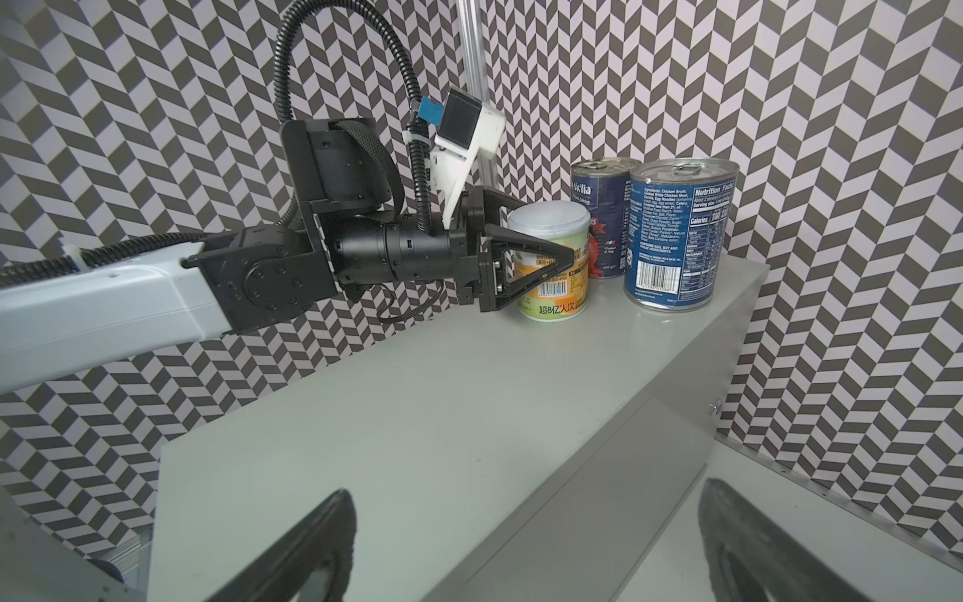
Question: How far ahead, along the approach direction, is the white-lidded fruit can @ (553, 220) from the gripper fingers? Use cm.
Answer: 24 centimeters

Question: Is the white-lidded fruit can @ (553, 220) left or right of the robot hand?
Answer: right

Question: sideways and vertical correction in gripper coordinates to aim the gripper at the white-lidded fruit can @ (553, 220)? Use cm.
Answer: right 3 centimeters / up 3 centimeters

